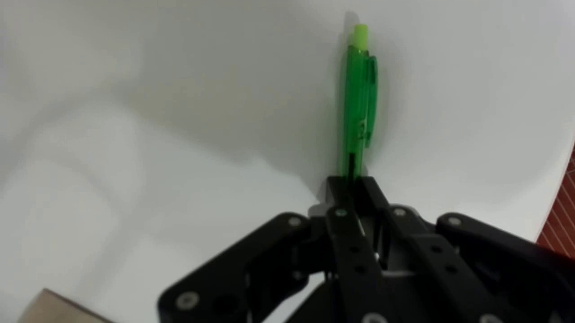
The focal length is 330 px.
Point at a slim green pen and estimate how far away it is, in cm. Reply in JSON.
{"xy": [357, 98], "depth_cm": 15.1}
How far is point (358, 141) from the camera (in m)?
0.16
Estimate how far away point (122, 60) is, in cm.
15.2
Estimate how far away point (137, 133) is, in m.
0.16
